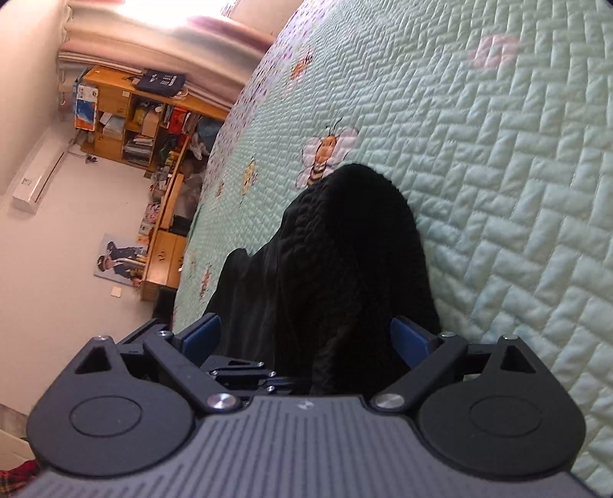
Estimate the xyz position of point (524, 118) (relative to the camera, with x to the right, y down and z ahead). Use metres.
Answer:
(0.131, -0.082, 0.124)

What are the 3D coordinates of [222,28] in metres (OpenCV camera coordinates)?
(-0.699, -1.813, 1.713)

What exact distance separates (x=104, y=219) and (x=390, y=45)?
278.4 cm

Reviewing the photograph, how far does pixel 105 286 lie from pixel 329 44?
8.039 ft

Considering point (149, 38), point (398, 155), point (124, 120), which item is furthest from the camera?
point (124, 120)

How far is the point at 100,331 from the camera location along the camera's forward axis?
182.2cm

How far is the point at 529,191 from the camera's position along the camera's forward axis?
0.392 ft

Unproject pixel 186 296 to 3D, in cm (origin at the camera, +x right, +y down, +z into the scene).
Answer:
(-45.4, 16.2, 97.9)

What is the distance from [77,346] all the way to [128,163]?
1.910 meters

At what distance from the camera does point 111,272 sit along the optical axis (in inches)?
80.50

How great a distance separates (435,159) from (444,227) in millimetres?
54

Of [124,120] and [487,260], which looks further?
[124,120]

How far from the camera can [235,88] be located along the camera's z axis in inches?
84.65

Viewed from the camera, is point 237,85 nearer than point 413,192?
No

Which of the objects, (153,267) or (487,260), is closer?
(487,260)

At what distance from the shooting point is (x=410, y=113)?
21.6 cm

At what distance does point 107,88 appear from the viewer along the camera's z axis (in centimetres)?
170.9

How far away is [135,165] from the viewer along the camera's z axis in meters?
2.552

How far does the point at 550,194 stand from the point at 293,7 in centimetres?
249.8

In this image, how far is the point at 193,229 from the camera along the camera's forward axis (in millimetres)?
1333

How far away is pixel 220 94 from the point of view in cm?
219.5

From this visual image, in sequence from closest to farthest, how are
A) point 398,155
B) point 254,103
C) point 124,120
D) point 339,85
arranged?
1. point 398,155
2. point 339,85
3. point 254,103
4. point 124,120

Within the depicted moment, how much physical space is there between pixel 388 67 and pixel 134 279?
248.6 centimetres
